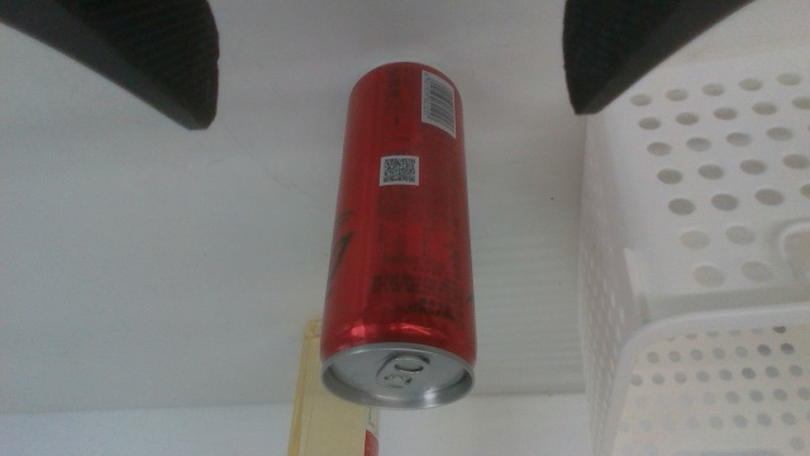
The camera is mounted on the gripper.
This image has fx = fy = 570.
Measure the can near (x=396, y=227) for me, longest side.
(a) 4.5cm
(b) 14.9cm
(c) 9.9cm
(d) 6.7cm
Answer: b
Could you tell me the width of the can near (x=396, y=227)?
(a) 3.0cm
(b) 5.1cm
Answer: b
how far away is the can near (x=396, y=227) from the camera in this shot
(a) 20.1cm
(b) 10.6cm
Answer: a
